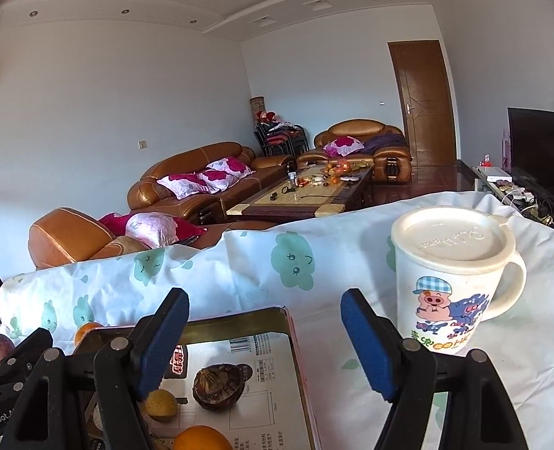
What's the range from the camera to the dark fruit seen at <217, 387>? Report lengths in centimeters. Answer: Approx. 15.1 centimeters
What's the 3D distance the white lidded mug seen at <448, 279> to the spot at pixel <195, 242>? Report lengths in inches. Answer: Approx. 57.0 inches
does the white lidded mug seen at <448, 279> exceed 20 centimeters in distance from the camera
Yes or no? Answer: No
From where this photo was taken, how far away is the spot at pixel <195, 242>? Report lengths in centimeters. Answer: Approx. 144.9 centimeters
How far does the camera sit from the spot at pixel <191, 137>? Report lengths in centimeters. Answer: Approx. 316.2 centimeters
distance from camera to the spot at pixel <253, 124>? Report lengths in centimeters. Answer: Approx. 435.8 centimeters
